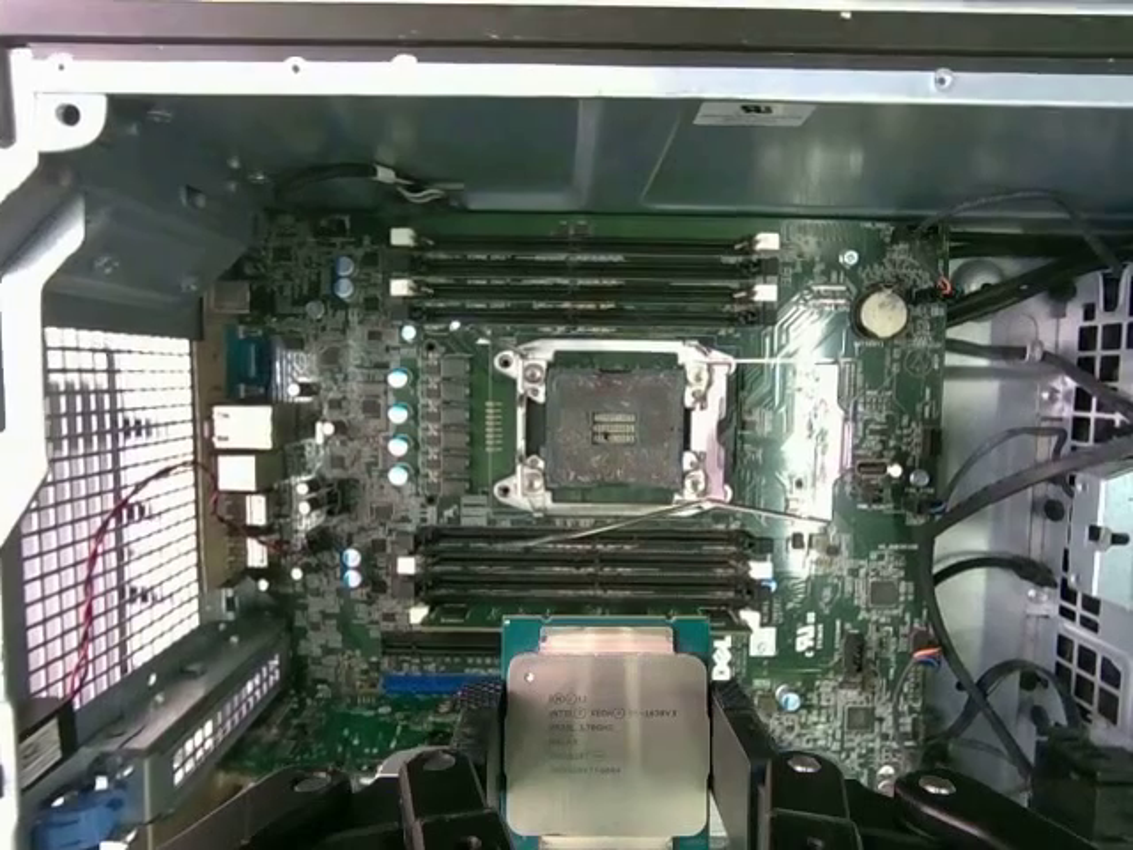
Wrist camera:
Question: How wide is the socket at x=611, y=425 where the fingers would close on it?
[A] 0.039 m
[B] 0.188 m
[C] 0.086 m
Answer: C

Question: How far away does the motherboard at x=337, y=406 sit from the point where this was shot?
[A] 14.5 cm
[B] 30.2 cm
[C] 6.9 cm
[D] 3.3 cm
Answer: B

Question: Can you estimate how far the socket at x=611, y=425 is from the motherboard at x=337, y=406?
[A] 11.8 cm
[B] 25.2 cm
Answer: A

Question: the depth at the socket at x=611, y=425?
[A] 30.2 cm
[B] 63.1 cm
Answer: A

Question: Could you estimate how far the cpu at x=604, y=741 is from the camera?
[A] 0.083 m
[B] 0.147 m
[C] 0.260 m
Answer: B

